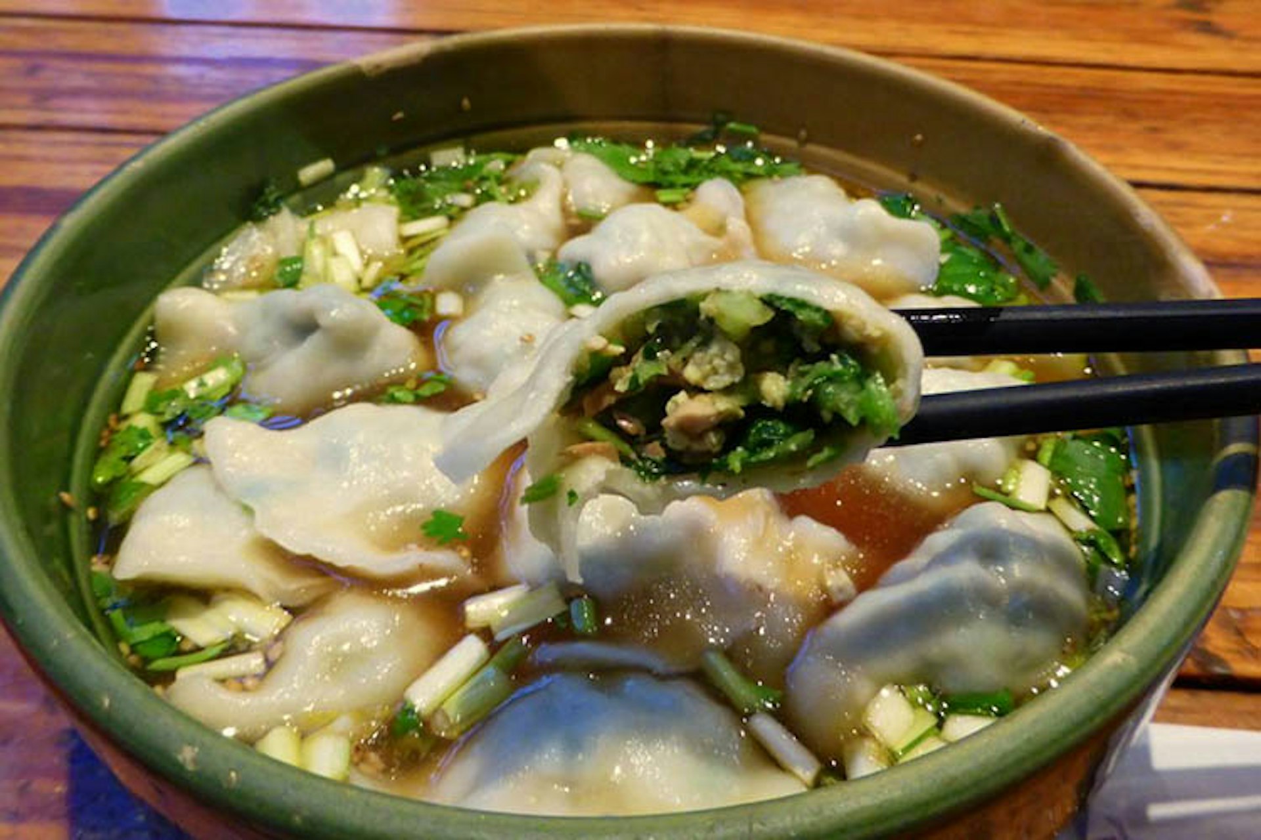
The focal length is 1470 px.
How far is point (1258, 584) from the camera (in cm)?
21.9
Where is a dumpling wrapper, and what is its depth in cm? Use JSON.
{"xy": [570, 344], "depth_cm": 16.9}
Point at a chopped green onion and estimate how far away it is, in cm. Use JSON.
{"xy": [472, 703], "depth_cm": 19.2}
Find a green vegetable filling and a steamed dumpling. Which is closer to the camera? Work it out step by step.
Green vegetable filling: at (728, 388), depth: about 16.4 cm
Steamed dumpling: at (608, 753), depth: about 18.6 cm
Depths: 16.4 < 18.6
Answer: green vegetable filling
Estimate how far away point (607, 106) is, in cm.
28.4
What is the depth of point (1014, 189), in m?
0.25
